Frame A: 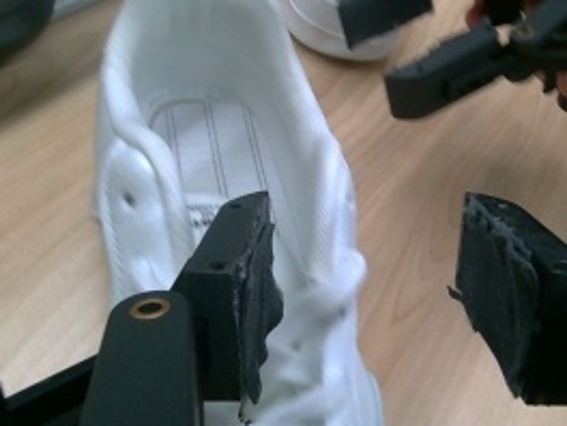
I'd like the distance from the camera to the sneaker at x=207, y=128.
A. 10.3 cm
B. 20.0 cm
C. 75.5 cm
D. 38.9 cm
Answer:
B
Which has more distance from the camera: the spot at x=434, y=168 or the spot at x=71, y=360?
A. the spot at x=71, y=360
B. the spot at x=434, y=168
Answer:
B
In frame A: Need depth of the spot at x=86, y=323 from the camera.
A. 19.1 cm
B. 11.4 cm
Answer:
A
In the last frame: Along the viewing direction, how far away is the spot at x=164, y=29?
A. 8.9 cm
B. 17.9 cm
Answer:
B
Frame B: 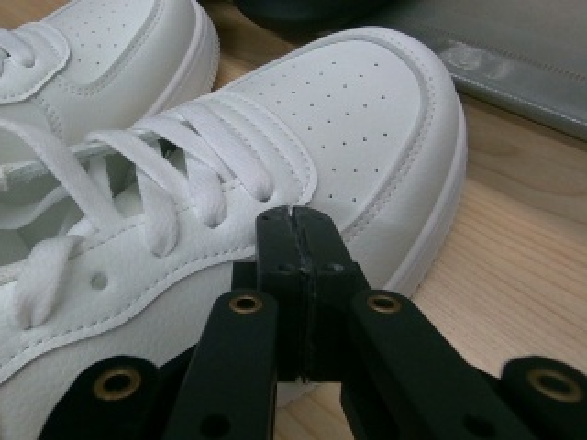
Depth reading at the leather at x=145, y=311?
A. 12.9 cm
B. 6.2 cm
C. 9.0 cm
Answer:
C
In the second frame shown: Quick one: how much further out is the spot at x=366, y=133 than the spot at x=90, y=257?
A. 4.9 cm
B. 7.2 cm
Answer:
A
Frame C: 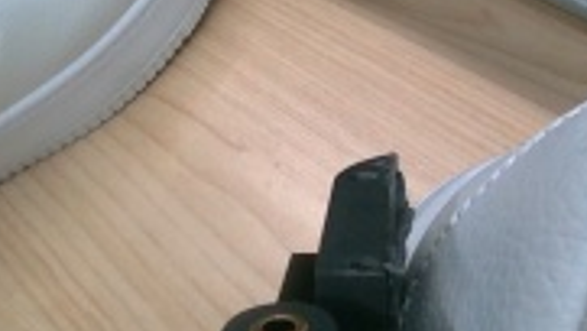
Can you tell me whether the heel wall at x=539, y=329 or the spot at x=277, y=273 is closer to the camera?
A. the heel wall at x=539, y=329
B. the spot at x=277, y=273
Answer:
A
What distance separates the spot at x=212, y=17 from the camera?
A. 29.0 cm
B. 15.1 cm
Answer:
A
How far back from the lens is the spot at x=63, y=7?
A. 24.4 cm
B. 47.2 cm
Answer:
A
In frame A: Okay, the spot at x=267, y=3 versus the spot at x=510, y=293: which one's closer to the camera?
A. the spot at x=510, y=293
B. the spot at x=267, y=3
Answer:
A
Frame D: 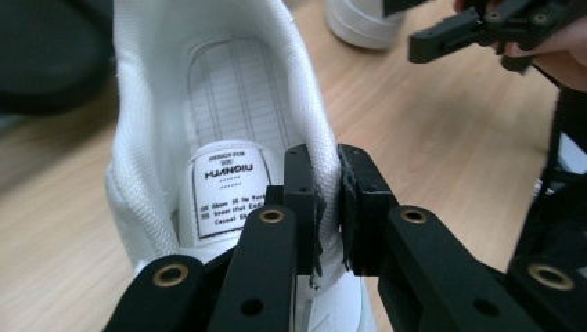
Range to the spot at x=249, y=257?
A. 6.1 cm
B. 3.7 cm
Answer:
A
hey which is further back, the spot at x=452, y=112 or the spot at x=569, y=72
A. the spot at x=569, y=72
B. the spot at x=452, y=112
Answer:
B
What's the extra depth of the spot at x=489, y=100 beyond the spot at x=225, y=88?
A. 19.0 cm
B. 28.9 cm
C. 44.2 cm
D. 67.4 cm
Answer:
A
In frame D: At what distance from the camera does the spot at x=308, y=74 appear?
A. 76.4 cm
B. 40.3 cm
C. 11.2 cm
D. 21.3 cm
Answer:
C
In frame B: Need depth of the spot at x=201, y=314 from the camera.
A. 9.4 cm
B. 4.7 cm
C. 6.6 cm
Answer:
A
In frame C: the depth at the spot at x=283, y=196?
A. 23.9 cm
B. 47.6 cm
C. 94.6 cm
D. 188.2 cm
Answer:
A
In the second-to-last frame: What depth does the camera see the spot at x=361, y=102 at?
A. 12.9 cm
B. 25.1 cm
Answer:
B
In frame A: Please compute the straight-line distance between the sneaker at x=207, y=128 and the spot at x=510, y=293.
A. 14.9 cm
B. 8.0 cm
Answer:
A
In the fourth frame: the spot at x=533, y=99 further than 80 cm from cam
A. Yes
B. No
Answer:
B
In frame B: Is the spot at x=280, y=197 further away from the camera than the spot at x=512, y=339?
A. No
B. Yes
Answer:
A
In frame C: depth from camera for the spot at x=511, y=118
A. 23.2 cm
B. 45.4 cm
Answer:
A
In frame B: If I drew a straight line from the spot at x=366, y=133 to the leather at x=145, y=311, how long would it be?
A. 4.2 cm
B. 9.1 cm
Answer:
B
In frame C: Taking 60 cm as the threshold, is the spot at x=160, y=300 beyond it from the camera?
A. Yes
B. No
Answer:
B
